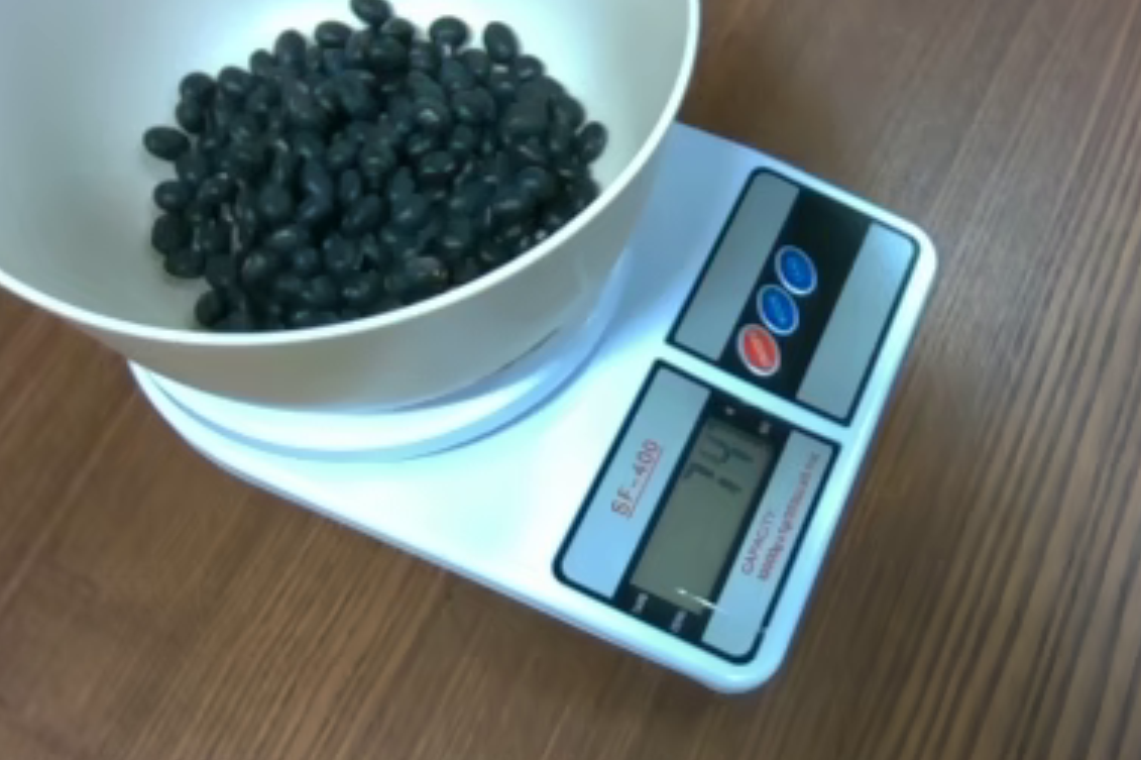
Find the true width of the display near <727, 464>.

2.0 cm

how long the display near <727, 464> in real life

5.1 cm

